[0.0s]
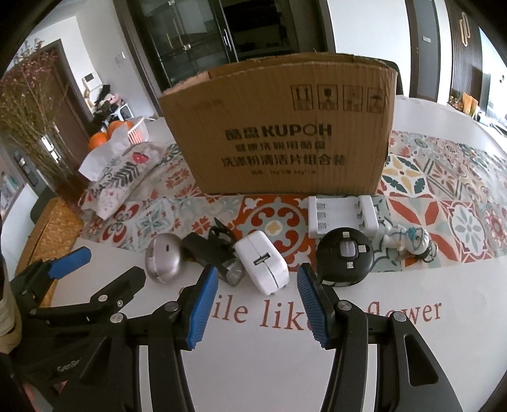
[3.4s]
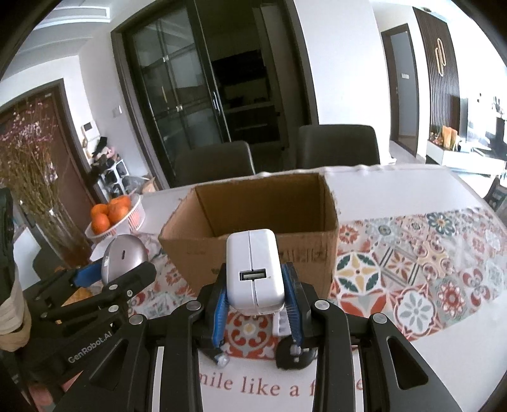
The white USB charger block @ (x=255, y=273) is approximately 27 millimetres in width.
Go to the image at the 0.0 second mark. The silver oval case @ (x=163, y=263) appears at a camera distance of 184 millimetres.
